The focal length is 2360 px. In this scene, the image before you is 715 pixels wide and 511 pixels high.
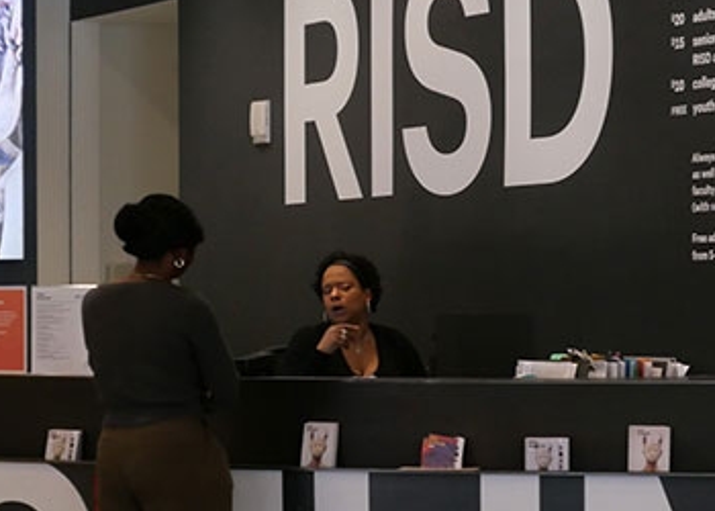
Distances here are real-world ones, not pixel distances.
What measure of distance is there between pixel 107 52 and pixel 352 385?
483 centimetres

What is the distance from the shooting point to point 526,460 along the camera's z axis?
6.58 metres

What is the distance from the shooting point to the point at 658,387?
652cm

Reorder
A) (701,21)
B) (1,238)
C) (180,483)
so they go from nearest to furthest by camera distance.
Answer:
(180,483) < (701,21) < (1,238)

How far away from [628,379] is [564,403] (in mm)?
207

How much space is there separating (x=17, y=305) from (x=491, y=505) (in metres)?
1.86

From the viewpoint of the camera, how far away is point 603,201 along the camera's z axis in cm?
810

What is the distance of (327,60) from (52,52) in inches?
85.5

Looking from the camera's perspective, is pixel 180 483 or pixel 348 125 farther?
pixel 348 125

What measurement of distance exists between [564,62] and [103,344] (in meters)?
2.46

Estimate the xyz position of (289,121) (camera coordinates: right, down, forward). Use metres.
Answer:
(-0.28, -0.55, 9.78)

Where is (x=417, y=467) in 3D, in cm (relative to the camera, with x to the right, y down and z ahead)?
(17, 60, 670)

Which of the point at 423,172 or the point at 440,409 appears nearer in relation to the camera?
the point at 440,409

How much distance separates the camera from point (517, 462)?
6.63 m

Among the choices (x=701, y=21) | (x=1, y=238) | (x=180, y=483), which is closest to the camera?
(x=180, y=483)

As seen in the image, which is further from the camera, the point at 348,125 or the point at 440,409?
the point at 348,125

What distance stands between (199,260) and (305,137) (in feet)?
3.20

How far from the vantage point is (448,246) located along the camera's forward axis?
29.0 ft

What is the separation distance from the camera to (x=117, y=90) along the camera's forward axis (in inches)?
444

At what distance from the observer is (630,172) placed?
7.99 metres

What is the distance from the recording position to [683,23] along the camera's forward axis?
7.77m

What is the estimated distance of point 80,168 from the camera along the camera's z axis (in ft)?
36.7

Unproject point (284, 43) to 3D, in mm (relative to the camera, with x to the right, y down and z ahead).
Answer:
(-301, -875, 9805)
